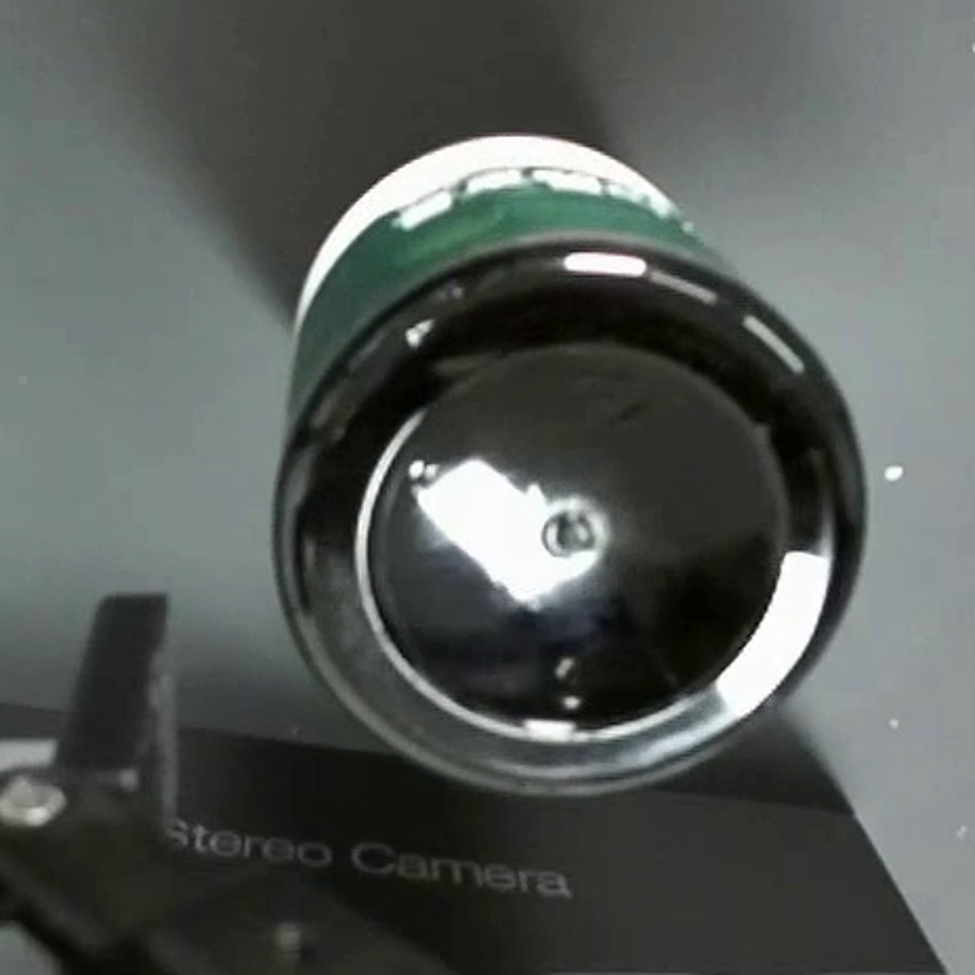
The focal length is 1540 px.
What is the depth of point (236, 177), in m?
0.26
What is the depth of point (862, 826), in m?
0.30
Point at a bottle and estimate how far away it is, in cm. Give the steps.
Pixel: (566, 501)
Endpoints: (323, 683), (741, 283)
Apparent size = √((741 − 323)² + (683 − 283)²) = 579 px
Physical size ≈ 6.0 cm
Distance = focal length × physical size / apparent size = 1540 × 6.0 / 579 = 16.0 cm
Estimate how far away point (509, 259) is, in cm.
15.4
